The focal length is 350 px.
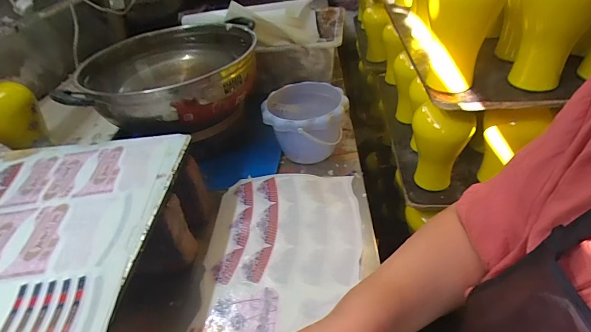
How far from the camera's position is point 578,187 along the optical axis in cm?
21.7

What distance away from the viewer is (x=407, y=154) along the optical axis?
2.610 feet

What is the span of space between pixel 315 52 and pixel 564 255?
2.408ft

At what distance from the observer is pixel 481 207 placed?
0.331 metres

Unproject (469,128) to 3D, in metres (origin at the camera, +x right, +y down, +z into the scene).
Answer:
(0.301, -0.064, 0.587)

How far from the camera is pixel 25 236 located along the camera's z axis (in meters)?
0.425

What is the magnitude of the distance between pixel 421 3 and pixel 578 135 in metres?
0.589

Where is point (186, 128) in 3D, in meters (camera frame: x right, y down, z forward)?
(-0.193, -0.067, 0.624)

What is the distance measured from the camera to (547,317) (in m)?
0.201

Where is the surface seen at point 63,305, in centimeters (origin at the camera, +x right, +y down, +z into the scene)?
(-22.6, 13.6, 34.4)

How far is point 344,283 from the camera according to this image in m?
0.469

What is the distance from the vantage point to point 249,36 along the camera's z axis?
71.2 cm

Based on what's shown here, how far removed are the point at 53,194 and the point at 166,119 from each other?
0.193 meters

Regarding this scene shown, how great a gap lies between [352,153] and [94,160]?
17.93 inches

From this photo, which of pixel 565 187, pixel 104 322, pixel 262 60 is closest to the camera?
pixel 565 187

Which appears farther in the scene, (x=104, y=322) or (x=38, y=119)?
(x=38, y=119)

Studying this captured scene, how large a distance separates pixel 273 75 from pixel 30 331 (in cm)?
74.1

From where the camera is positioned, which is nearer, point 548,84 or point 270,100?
point 548,84

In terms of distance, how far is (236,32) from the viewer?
78.6 centimetres

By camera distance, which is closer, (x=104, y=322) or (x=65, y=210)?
(x=104, y=322)

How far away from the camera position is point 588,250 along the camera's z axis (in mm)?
195

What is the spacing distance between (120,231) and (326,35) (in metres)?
1.065

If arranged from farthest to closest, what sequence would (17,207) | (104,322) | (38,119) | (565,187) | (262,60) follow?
(262,60) > (38,119) > (17,207) > (104,322) > (565,187)
